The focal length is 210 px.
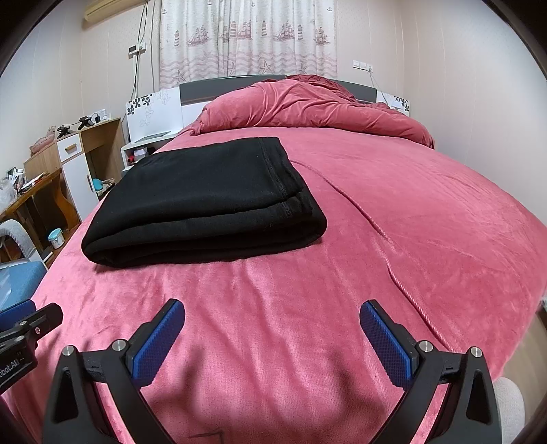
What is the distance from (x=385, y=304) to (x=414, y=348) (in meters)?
0.128

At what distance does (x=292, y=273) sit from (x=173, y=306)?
0.138m

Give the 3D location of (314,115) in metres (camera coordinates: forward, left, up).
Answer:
(1.006, -0.238, 0.661)

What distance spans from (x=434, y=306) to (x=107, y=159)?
237.9cm

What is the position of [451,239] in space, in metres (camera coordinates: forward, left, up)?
(0.250, -0.294, -0.005)

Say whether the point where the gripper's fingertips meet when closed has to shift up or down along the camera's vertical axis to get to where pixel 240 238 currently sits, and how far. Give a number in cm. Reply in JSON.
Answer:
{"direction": "up", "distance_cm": 3.4}

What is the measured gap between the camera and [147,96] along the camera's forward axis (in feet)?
4.128

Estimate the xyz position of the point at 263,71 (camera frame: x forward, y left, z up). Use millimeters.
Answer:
(1391, 68, 1408)

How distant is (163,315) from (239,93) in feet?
4.046

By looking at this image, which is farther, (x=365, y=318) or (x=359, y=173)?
(x=359, y=173)

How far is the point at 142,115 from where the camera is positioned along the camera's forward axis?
1344 mm

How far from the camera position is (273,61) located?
1348 millimetres

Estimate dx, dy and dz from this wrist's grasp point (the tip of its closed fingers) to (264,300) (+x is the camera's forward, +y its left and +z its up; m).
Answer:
(0.062, 0.007, -0.023)

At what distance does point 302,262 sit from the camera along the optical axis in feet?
0.748

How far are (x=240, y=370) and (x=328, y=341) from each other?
0.243 feet

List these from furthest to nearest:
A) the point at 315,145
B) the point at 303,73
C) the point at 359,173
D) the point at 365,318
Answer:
the point at 303,73 > the point at 315,145 > the point at 359,173 > the point at 365,318

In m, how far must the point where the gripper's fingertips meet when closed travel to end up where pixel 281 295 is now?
0.069

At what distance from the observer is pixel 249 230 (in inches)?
8.52

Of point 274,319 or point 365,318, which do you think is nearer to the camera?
point 365,318

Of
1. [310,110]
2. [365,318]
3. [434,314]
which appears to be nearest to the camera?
[365,318]

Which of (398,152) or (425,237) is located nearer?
(425,237)

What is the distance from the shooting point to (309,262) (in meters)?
0.228

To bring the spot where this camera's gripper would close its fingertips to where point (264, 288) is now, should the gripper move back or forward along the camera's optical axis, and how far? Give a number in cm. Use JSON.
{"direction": "forward", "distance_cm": 7.2}

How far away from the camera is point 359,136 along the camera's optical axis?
0.873 m

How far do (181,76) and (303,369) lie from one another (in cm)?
199.5

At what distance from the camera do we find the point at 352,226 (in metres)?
0.277

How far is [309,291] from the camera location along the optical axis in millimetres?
197
